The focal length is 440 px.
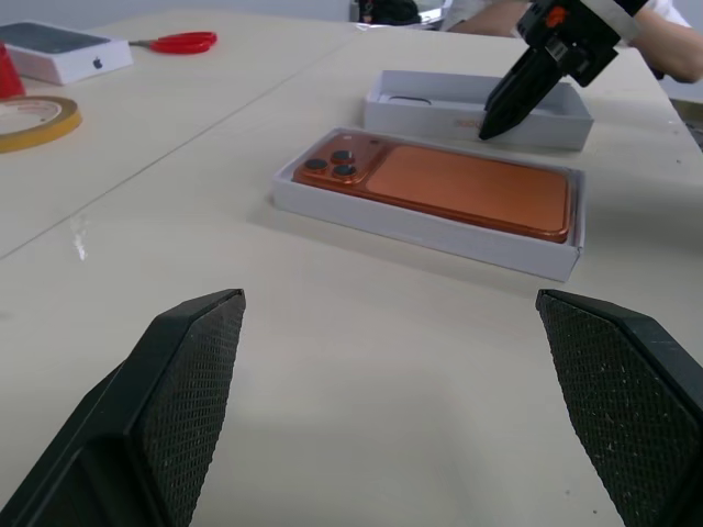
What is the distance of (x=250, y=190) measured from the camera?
0.940ft

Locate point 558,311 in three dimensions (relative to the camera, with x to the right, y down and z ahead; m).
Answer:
(0.044, 0.010, 0.093)

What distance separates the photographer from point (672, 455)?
0.197 ft

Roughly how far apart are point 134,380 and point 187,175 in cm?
26.5

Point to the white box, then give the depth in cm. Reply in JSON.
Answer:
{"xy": [416, 225], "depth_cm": 23.5}

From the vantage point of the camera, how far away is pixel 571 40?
0.28 metres

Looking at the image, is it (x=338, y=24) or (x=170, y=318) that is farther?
(x=338, y=24)

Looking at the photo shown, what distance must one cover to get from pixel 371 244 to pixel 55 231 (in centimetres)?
18.3

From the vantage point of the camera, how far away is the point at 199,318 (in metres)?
0.08

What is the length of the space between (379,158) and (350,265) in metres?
0.09

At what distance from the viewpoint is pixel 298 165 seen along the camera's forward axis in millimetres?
275

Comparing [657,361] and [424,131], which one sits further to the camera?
[424,131]

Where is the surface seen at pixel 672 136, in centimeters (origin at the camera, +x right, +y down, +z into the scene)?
(27.6, -11.1, 37.0)

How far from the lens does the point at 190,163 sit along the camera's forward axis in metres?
0.31

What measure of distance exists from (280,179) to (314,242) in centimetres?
4.6

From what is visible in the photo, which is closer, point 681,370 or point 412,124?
point 681,370

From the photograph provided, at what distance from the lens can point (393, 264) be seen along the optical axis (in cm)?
22.9

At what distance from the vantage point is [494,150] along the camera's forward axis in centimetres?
34.2
